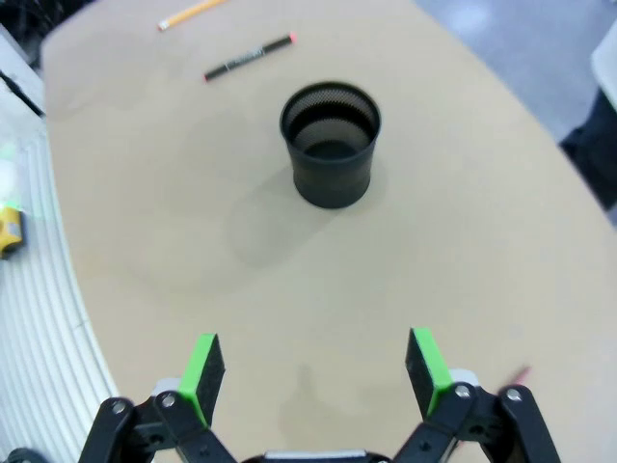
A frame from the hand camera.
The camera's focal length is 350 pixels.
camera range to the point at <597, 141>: 61 cm.
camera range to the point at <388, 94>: 39 cm.
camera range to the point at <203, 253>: 36 cm.
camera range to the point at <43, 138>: 61 cm.
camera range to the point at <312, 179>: 31 cm.
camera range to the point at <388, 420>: 29 cm.
